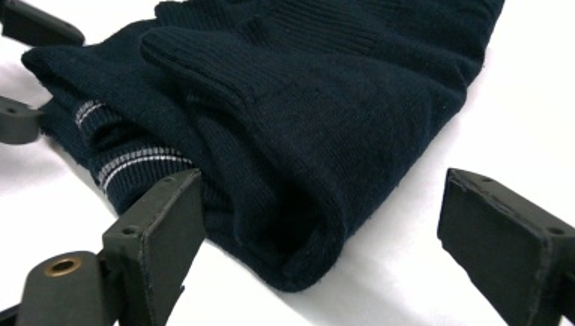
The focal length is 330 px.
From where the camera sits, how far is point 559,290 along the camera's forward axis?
6.5 cm

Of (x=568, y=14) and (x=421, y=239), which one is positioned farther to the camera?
(x=568, y=14)

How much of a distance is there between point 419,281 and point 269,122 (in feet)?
0.284

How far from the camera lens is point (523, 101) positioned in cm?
19.2

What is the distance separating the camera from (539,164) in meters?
0.163

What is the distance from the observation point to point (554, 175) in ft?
0.518

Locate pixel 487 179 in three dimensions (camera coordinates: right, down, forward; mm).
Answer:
(54, 4, 87)

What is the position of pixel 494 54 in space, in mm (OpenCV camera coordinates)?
(144, -75, 223)

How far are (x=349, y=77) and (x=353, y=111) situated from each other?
19 mm

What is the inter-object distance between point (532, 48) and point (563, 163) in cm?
10.7

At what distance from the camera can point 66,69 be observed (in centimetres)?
16.0

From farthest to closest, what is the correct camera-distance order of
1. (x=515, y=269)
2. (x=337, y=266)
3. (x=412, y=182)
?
(x=412, y=182), (x=337, y=266), (x=515, y=269)

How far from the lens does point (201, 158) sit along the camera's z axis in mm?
136

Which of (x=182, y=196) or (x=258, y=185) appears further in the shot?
(x=258, y=185)

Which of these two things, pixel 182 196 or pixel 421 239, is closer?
pixel 182 196

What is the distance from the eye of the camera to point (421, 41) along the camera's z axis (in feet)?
0.594

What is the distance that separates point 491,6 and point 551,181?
105mm

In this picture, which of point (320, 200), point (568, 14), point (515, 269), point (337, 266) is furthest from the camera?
point (568, 14)

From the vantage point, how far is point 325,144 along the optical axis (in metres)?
0.111

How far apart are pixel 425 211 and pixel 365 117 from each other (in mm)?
58

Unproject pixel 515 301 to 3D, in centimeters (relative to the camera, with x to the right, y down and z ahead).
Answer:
(5.0, 3.0, 7.0)

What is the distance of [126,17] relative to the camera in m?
0.278
